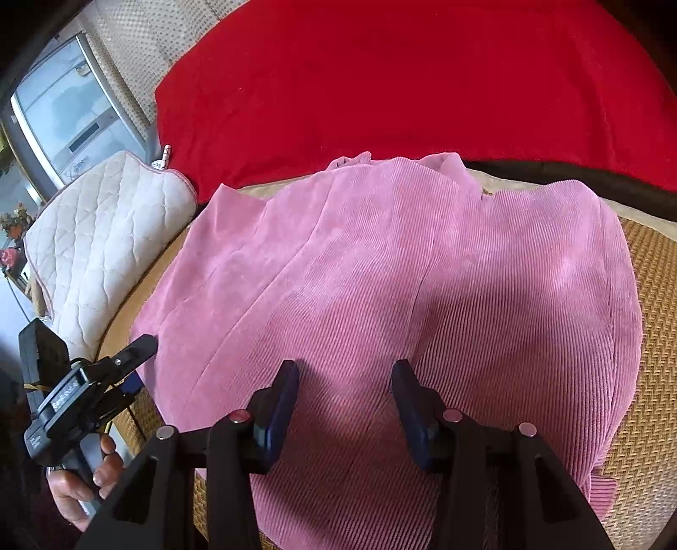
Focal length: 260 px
### From where this photo was taken, how far away is pixel (462,138)?
9.9 in, roughly.

### please estimate depth for pixel (390,203)
Close to 7.3 in.

### Do you think pixel (254,328) or pixel (372,472) is closer to the camera?
Pixel (372,472) is closest.

### How far back from the lens is pixel (309,304)?
Estimated at 6.2 in.

### how far away is pixel (210,438) from pixel (390,203)
~7.2 in

### How far is pixel (504,370) from where the picture was taken?
That's 4.1 in.

